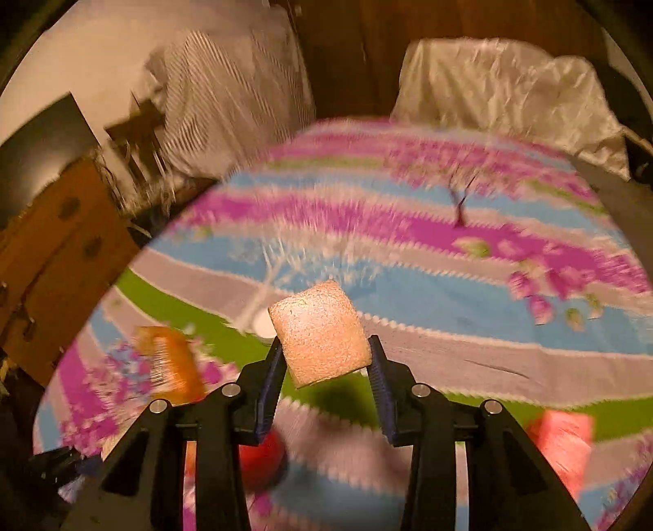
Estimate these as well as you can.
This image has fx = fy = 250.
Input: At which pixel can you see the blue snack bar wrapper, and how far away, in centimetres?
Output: No blue snack bar wrapper in this image
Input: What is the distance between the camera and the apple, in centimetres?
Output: 13.0 centimeters
